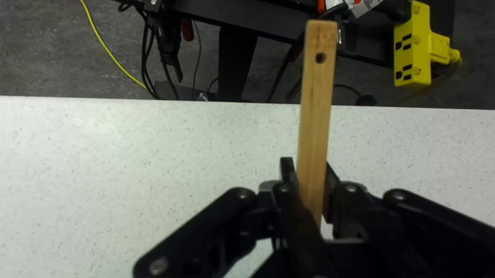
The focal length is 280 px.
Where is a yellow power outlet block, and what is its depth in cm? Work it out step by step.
Position in the image: (422, 47)
Edges: (394, 44), (449, 43)
Span in the image = sqrt((449 - 394)^2 + (44 - 43)^2) = 55 px
Physical span: about 7.3 cm
Depth = focal length * physical span / span in the image = 280 * 7.3 / 55 = 37.2 cm
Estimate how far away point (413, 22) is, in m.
0.352
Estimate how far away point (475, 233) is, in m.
0.096
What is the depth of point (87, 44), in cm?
115.5
